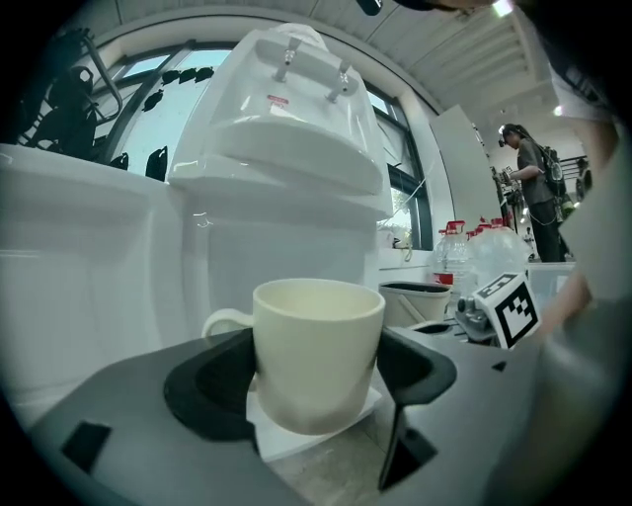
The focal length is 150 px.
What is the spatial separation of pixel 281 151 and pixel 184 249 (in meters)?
0.129

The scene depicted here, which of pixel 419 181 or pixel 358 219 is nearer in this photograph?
pixel 358 219

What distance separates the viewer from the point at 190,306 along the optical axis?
120mm

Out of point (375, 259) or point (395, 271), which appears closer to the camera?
point (375, 259)

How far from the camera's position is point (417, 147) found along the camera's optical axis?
1347 mm

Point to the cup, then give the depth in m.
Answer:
[319, 347], 0.066 m

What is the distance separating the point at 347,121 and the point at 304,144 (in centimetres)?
19.9

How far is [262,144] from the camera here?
107 mm

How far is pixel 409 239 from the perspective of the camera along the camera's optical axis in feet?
4.366

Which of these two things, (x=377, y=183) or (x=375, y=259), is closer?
(x=377, y=183)

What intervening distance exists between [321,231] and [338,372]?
0.170 m

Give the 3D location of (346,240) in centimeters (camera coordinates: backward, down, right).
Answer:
(-23.1, -2.0, 5.0)

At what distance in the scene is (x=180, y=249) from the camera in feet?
0.368

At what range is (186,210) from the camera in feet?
0.380

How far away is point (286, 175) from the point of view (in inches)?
5.10

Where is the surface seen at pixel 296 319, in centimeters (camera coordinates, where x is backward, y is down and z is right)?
(-6.6, 3.1, -0.8)

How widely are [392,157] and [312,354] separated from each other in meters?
1.709

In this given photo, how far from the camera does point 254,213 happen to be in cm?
16.3
